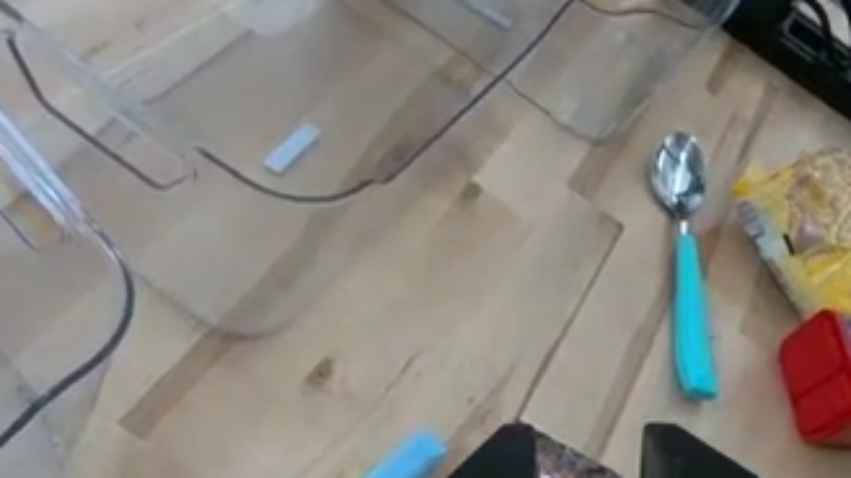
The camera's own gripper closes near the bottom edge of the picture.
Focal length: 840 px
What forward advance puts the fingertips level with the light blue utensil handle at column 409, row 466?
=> About 8.0 inches
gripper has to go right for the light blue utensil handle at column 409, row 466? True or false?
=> False
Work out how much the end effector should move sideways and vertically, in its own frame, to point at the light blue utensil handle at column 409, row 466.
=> Left by 2.1 inches / down by 4.8 inches
